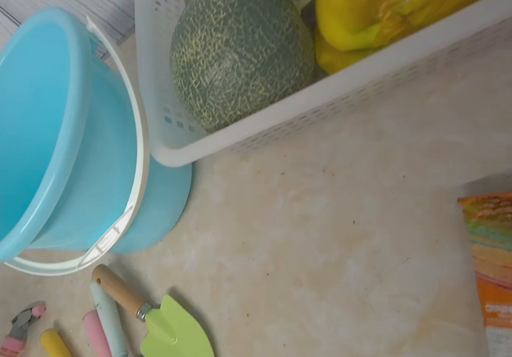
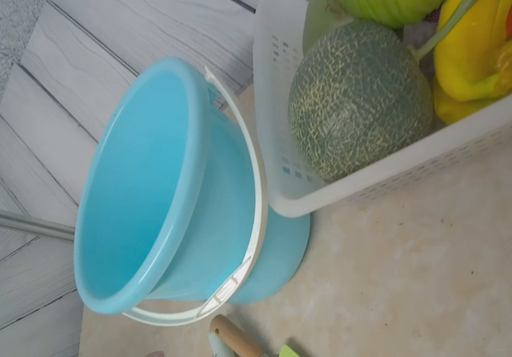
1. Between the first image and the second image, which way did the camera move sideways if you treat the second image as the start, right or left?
Right
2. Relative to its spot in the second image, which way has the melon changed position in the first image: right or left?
Left
